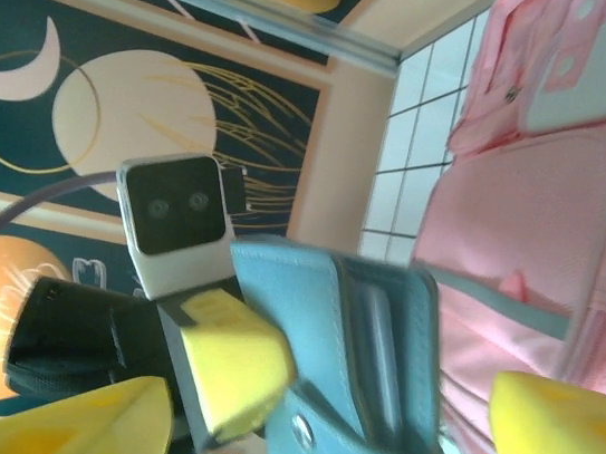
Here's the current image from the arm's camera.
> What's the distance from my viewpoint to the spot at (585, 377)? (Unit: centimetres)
It's 16.6 centimeters away.
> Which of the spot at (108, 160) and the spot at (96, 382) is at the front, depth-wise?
Pretty sure it's the spot at (96, 382).
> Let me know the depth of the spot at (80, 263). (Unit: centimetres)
Approximately 71.2 centimeters.
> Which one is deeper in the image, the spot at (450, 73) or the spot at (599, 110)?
It's the spot at (450, 73).
